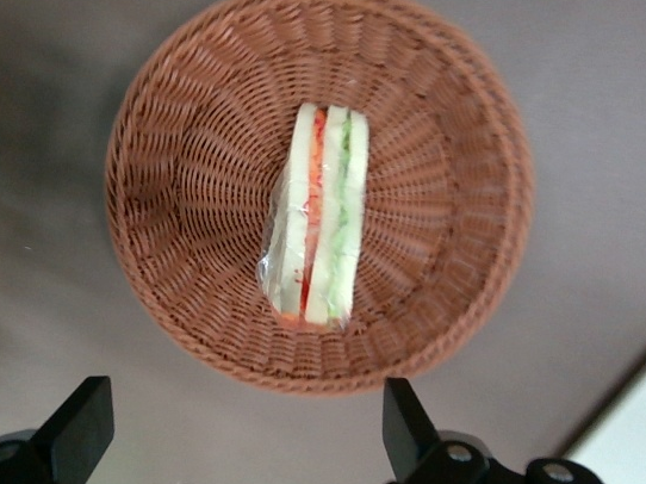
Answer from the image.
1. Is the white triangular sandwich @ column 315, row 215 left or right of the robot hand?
right
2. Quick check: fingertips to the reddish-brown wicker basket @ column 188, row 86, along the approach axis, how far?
18.9 cm
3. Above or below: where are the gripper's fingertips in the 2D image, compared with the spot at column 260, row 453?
above
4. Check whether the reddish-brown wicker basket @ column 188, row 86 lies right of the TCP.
no
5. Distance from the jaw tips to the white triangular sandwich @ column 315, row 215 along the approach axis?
13.0 cm
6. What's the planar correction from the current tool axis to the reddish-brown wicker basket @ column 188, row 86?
5.6 cm to the left / 13.0 cm up
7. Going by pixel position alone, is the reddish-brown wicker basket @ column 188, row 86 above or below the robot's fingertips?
above
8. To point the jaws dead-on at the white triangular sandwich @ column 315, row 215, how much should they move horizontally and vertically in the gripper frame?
3.1 cm to the right / 4.4 cm up
